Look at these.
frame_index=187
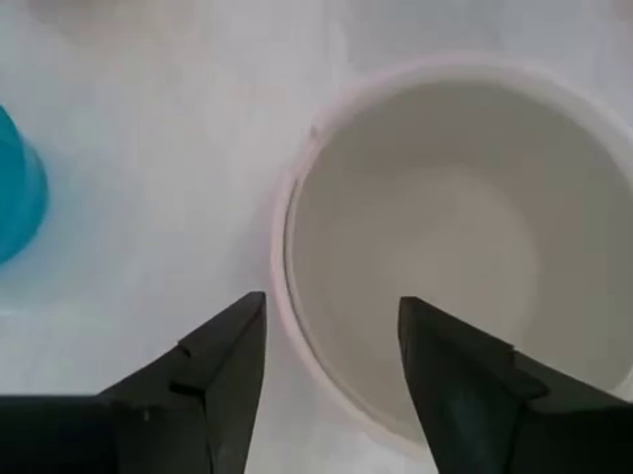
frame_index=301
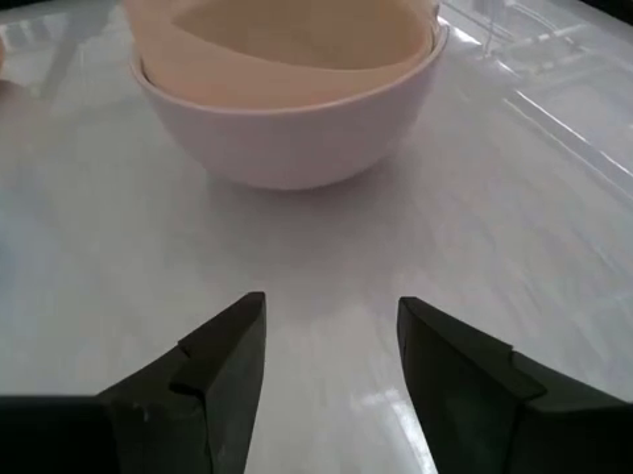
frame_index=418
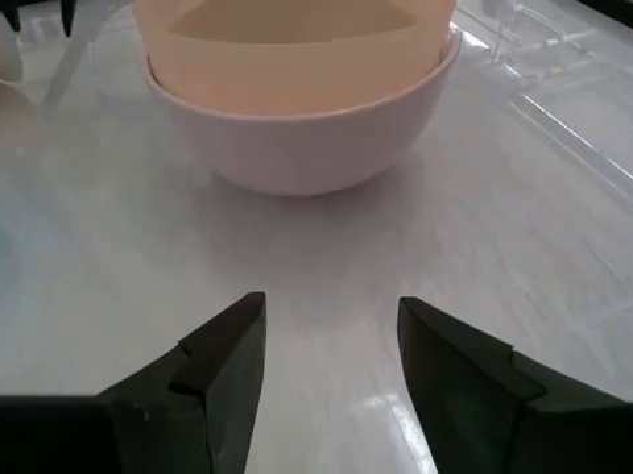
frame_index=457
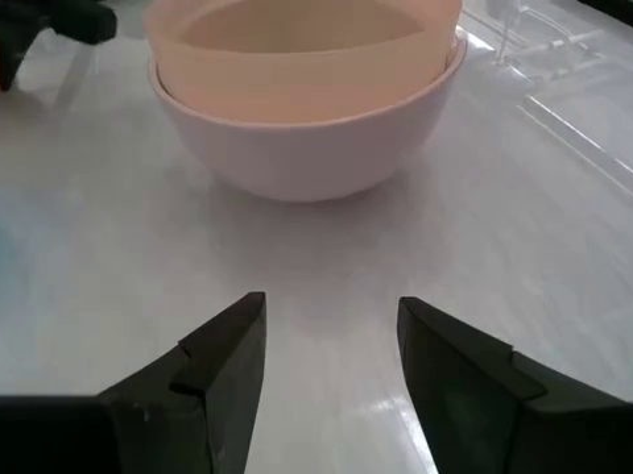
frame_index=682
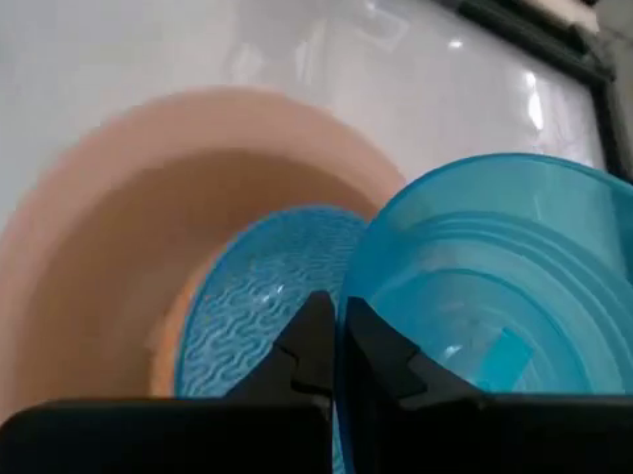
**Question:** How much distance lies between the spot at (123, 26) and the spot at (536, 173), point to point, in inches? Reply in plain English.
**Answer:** Looks like 11.2 inches.

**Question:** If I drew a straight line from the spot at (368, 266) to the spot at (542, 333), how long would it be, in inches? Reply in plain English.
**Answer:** I'd say 2.7 inches.

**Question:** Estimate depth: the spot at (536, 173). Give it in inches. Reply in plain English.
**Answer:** 5.3 inches or so.

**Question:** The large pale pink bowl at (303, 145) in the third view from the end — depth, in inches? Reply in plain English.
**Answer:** It's roughly 8.2 inches from the lens.

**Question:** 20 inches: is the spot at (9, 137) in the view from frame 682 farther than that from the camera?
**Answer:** no

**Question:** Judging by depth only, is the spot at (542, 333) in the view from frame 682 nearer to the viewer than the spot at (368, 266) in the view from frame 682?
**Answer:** no

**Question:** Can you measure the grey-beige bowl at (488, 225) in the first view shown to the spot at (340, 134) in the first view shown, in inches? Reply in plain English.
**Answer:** My estimate is 4.6 inches.

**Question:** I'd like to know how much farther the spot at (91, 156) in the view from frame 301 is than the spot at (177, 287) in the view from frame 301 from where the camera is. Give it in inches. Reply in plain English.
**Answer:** The spot at (91, 156) in the view from frame 301 is 3.7 inches farther back.

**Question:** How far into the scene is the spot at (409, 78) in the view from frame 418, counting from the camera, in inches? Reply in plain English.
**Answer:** About 8.8 inches.

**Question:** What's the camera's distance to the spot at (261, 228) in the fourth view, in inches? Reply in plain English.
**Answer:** The depth is 10.8 inches.

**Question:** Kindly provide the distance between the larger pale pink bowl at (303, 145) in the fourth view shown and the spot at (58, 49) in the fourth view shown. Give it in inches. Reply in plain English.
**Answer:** About 18.6 inches, straight-line.

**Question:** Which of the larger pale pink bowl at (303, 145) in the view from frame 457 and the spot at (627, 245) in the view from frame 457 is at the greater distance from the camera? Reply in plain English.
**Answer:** The spot at (627, 245) in the view from frame 457, it's more distant.

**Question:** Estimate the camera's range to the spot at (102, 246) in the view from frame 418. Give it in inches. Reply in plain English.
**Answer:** Looks like 10.4 inches.

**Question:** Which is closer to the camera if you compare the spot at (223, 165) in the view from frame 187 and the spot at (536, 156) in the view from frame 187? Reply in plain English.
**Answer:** The closer one is the spot at (536, 156) in the view from frame 187.

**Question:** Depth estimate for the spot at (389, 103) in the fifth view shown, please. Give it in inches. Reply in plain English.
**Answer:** About 15.1 inches from the camera.

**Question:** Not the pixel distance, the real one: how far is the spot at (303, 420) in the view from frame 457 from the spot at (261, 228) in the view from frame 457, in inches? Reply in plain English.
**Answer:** About 4.9 inches apart.

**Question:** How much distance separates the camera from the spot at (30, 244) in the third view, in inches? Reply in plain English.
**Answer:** 10.6 inches, roughly.

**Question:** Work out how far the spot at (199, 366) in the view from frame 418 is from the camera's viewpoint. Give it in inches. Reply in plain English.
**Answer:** The depth is 2.6 inches.

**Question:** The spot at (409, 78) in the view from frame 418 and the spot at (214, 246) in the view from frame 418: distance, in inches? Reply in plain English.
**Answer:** About 5.7 inches.

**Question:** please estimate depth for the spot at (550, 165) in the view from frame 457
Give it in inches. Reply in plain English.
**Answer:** Around 11.7 inches.

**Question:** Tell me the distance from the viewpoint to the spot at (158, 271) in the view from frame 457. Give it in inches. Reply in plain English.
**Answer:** Maybe 10.0 inches.

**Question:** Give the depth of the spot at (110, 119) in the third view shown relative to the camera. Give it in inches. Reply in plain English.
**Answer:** Its depth is about 14.5 inches.

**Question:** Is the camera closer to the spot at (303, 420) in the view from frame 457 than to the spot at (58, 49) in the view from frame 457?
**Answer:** yes

